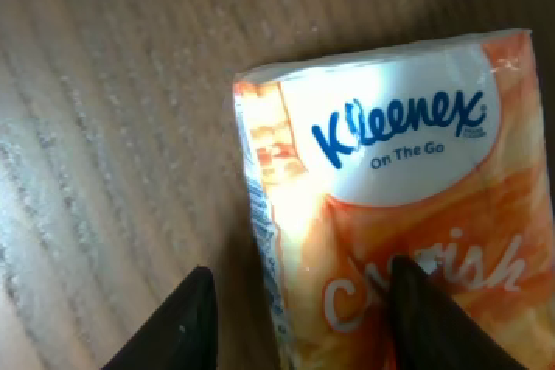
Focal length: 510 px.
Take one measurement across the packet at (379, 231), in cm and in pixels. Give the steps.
True size: about 5.4 cm
Edge pixels: (258, 247), (550, 210)
Apparent size = sqrt((550 - 258)^2 + (247 - 210)^2) = 294 px
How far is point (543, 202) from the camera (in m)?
0.092
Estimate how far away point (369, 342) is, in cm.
8.6
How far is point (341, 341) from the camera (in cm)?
8.5
